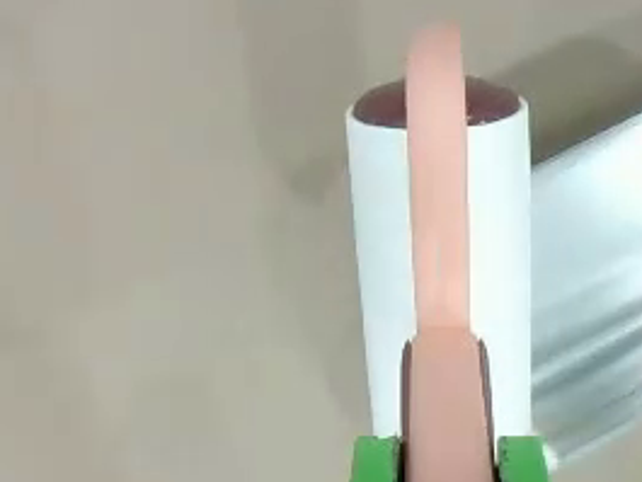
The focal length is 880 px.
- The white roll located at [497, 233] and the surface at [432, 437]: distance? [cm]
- 6.7 cm
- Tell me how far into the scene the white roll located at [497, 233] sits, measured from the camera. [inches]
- 8.0 in
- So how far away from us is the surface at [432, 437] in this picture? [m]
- 0.150 m
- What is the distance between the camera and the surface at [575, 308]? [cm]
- 40.3 cm
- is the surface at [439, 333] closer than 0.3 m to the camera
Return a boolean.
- True
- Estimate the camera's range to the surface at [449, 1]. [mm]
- 353 mm
